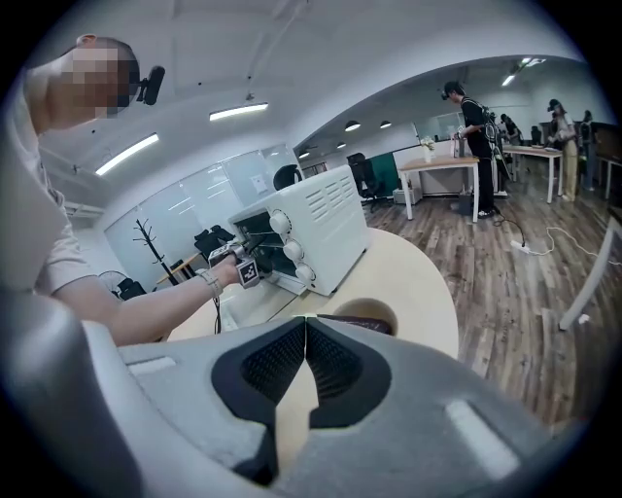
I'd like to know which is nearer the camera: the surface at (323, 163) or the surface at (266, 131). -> The surface at (266, 131)
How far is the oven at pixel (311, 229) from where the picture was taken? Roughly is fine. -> About 0.3 metres
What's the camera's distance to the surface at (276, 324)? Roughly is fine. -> About 0.1 metres
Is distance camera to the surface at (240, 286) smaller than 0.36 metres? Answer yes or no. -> No
